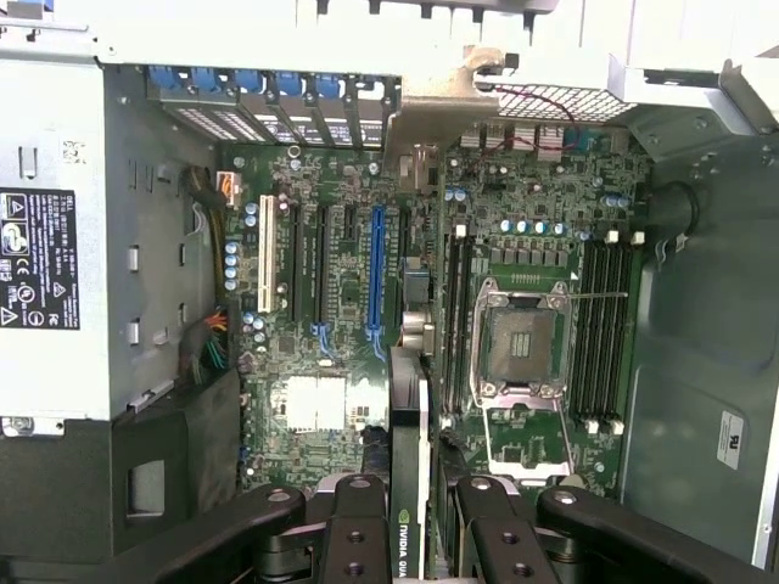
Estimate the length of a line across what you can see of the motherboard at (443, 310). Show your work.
True size ≈ 30.6 cm
Endpoints: (241, 309), (634, 312)
Apparent size = √((634 − 241)² + (312 − 309)²) = 393 px
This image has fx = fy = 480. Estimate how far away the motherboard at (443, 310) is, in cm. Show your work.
Distance from the camera = focal length × true size / apparent size = 480 × 30.6 / 393 = 37.4 cm
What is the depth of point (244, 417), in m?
0.378
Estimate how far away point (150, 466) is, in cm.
24.7
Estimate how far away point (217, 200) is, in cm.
30.9
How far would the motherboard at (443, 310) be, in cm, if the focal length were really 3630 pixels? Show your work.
Distance from the camera = focal length × true size / apparent size = 3630 × 30.6 / 393 = 282.6 cm
